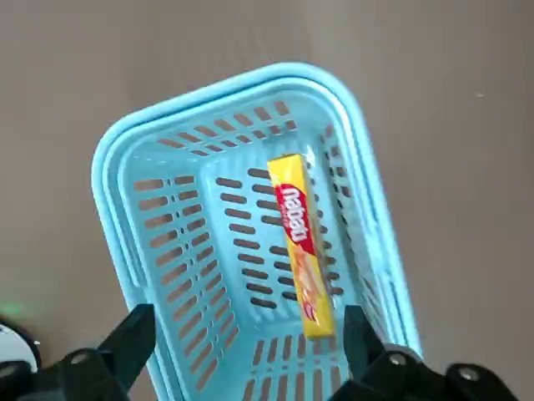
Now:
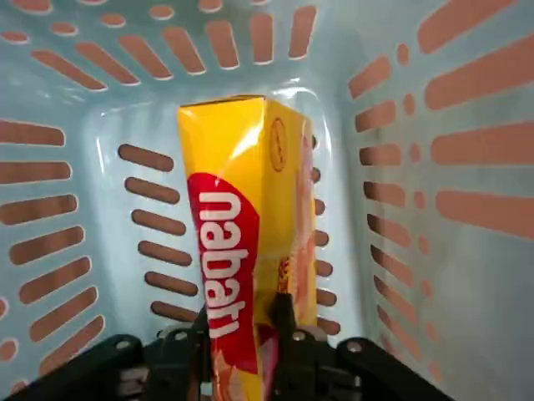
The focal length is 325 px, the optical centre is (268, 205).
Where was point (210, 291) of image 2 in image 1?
moved
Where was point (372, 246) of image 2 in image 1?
[340, 212]
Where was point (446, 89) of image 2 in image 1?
[331, 150]
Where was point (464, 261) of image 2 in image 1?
[347, 207]
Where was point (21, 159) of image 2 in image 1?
[184, 190]
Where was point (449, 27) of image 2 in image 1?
[326, 133]
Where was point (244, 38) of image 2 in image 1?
[266, 130]
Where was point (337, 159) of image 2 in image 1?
[320, 172]
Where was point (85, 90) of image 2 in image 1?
[200, 157]
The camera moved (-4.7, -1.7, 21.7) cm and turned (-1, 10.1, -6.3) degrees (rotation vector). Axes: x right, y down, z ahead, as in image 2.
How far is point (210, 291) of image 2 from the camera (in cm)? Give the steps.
Match in image 1: it moved, so can't triangulate
Depth ≈ 9.9 cm
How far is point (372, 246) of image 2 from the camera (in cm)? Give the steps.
Match in image 1: (340, 212)
Lens distortion: small
With the camera's turn undone = (340, 212) rotated by (1, -10.1, 6.3) degrees = (281, 211)
Shift in x = 281 - 372 = -91 px
Pixels from centre = 281 - 268 = 13 px
Depth = (focal length × move right - pixels from centre × move ahead) / shift = (325 × (-4.7) - 13 × 21.7) / (-91) = (-1527.5 - 282.1) / (-91) = -1809.6 / (-91) = 19.9 cm
